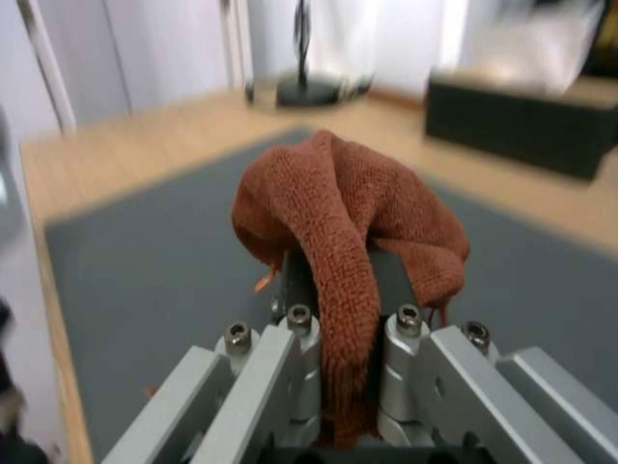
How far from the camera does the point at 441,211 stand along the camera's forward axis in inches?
5.94

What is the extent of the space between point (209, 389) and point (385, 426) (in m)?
0.055

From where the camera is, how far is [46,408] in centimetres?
83.3

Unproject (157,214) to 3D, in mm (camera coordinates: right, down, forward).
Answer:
(-186, -22, 385)

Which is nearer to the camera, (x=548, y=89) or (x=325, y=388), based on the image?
(x=325, y=388)

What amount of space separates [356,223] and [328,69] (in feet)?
2.588

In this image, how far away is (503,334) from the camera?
23.5 centimetres

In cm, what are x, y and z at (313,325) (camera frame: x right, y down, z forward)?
(0.1, 2.0, 9.5)

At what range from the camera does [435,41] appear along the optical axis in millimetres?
609

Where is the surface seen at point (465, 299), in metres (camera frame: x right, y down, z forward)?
(0.130, 0.039, 0.262)

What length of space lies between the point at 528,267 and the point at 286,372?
0.974 ft

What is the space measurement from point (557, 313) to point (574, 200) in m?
0.194

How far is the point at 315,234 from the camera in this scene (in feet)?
0.348

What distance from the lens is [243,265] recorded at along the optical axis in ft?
0.997

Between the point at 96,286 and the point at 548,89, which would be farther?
the point at 548,89

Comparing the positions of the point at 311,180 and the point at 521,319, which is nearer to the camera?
the point at 311,180

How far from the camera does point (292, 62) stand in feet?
3.089

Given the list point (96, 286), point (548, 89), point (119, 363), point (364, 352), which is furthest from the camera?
point (548, 89)

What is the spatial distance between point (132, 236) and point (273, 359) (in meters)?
0.338

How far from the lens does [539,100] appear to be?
0.400 m

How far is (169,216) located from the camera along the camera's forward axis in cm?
37.9

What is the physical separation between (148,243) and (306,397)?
1.000 feet

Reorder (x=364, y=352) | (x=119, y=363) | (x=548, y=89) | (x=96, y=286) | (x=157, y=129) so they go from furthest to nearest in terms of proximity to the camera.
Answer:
(x=157, y=129) → (x=548, y=89) → (x=96, y=286) → (x=119, y=363) → (x=364, y=352)
